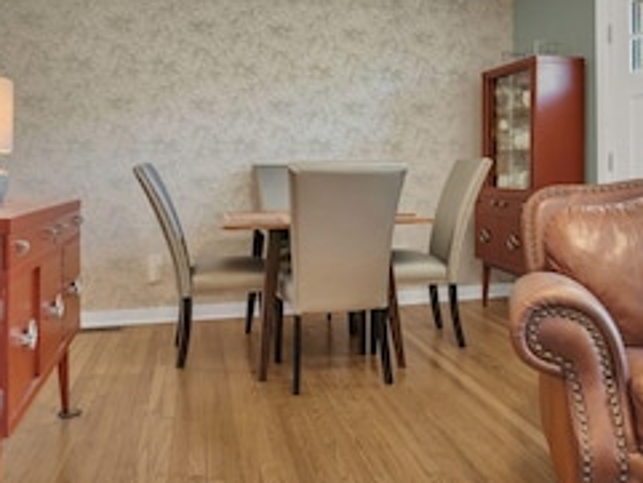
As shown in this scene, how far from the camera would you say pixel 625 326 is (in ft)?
6.16

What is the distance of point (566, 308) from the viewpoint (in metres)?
1.54

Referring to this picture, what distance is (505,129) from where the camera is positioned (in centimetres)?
431

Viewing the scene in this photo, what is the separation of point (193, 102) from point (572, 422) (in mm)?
3298

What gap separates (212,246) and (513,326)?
2411 mm

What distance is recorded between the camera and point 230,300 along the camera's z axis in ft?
14.6

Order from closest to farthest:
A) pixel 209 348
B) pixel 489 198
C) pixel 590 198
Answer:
1. pixel 590 198
2. pixel 209 348
3. pixel 489 198

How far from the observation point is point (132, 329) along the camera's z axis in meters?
4.17

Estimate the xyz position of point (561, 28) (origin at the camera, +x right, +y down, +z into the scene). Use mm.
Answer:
(1631, -1450, 3991)

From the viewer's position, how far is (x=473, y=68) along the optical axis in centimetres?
456

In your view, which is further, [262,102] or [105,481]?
[262,102]

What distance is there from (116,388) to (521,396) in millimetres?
1795

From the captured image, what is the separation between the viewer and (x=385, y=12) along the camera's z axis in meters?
4.37

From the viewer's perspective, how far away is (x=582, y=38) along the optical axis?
149 inches

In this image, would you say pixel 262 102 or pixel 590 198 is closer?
pixel 590 198

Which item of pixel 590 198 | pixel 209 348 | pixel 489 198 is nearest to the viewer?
pixel 590 198

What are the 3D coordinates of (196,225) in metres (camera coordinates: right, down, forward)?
(-0.80, -0.15, 4.33)

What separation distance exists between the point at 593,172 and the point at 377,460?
2437 millimetres

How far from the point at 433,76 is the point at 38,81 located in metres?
2.64

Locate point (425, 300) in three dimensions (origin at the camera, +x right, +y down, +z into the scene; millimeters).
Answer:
(776, 384, 4621)

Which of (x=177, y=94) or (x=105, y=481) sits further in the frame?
(x=177, y=94)

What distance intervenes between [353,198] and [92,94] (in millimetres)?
2241

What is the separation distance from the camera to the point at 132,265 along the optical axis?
4.27 m
